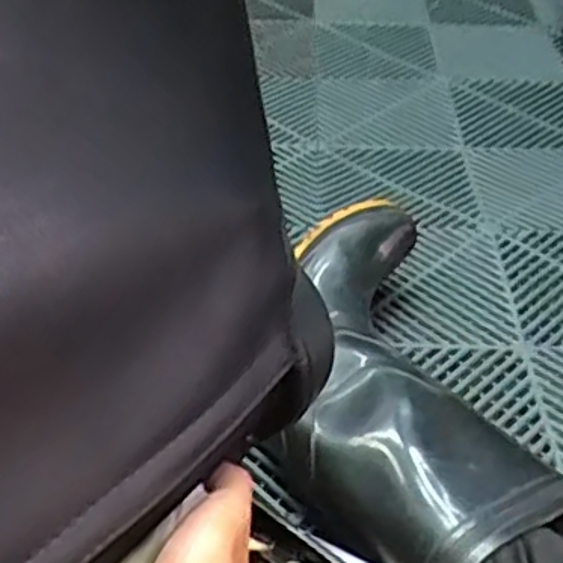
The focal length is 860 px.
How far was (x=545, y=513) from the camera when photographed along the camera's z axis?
60.5 cm

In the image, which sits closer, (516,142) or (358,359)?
(358,359)

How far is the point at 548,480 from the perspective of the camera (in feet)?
2.074

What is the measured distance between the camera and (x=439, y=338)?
2.807 ft

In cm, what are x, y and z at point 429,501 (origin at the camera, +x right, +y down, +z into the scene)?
(10.4, 15.4, 61.0)

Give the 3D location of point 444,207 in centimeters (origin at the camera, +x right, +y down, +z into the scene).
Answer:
(19.2, -8.7, 101.0)

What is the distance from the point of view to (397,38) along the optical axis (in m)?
1.319

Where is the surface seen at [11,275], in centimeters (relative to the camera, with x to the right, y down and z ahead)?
(-10.5, -0.2, 33.6)

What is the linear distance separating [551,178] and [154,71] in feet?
2.444

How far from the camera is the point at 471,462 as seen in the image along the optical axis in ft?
2.080

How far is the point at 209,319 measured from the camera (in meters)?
0.426

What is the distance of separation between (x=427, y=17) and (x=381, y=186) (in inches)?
17.89

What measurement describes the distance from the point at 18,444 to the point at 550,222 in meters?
0.773

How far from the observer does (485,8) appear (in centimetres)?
143.0

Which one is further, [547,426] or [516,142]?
[516,142]

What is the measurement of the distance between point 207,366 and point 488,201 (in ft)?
2.153

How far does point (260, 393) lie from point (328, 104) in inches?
30.49

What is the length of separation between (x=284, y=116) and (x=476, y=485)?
0.659 m

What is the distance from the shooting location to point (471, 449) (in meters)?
0.649

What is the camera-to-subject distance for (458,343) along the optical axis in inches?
33.31

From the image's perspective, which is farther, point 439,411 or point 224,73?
point 439,411

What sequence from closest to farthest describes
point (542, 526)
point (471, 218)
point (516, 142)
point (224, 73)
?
point (224, 73) → point (542, 526) → point (471, 218) → point (516, 142)

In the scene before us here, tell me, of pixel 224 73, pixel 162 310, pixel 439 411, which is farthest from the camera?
pixel 439 411
